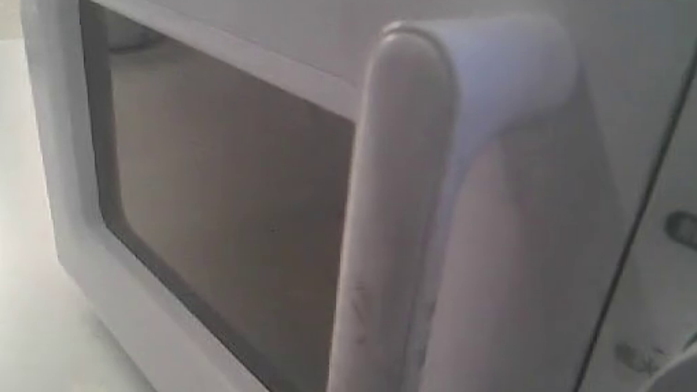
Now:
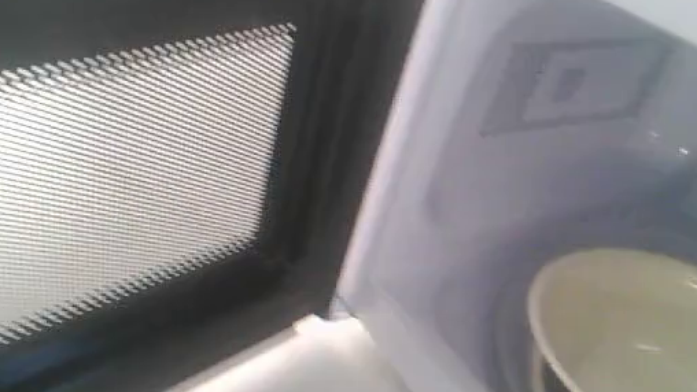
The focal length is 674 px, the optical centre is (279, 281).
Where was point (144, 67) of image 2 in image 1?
out of view
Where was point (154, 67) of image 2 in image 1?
out of view
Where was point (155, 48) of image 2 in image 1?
out of view
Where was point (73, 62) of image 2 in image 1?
out of view
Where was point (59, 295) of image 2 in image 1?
out of view
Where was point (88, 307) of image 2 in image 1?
out of view
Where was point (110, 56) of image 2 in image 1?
out of view
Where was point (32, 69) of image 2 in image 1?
out of view
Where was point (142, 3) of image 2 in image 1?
out of view
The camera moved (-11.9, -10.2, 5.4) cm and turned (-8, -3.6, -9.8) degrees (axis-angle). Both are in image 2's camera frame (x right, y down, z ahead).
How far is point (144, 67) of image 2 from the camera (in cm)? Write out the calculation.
Same point in image 1: out of view, so can't triangulate
Estimated depth: about 25.6 cm
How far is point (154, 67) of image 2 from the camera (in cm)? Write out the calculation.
Same point in image 1: out of view, so can't triangulate
Estimated depth: about 25.9 cm
